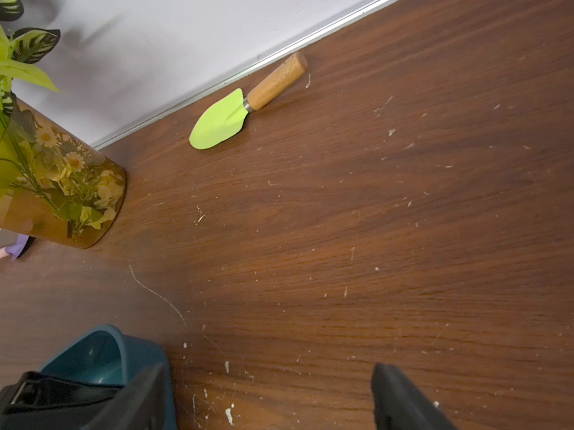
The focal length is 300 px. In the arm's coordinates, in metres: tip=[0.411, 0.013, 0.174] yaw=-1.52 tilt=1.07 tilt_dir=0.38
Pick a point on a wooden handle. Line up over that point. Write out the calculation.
Wooden handle: at (277, 81)
Spot straight below the gripper: (369, 392)
Gap right in the picture: about -0.043 m
Gap up in the picture: about 0.295 m
Picture right, in the arm's axes = (cos(yaw), sin(yaw)) = (cos(-1.52), sin(-1.52)) = (0.051, -0.999)
Picture up, in the arm's axes = (-sin(yaw), cos(yaw)) = (0.999, 0.051)
Move = gap right * picture right + gap up * picture up = -0.043 * (0.051, -0.999) + 0.295 * (0.999, 0.051) = (0.293, 0.058) m
Target = tip + move = (0.411, 0.013) + (0.293, 0.058) = (0.704, 0.071) m
Distance to move = sqrt(0.293^2 + 0.058^2) = 0.299 m
Lined up before the move (within 0.02 m)? 0.299 >= 0.02, so no
